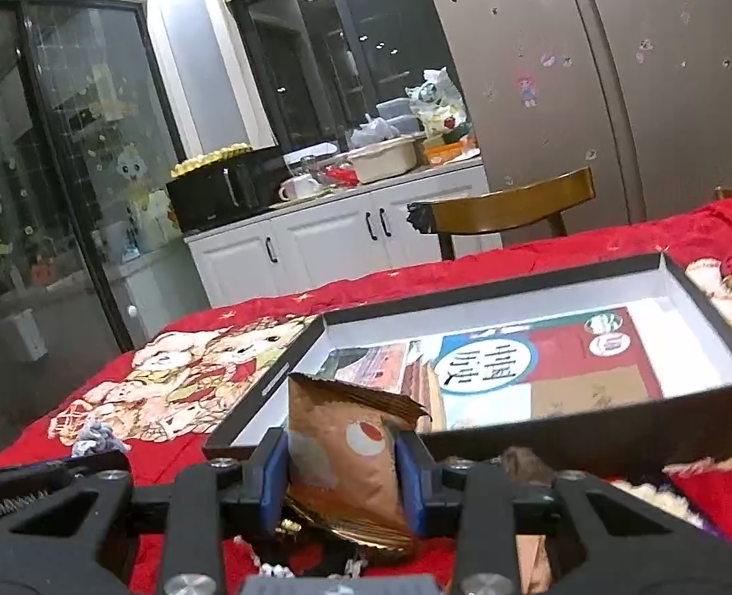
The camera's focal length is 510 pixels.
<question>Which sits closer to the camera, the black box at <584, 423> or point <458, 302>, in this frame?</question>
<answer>the black box at <584, 423></answer>
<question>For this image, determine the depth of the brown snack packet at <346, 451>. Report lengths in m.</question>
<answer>approx. 0.131 metres</answer>
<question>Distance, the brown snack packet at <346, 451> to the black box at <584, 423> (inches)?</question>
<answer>approx. 5.4 inches</answer>
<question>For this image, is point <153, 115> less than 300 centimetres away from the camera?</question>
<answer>yes</answer>
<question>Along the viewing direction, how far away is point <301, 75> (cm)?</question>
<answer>approx. 234.3 centimetres</answer>
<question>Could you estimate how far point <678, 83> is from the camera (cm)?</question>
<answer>approx. 115.2 centimetres</answer>
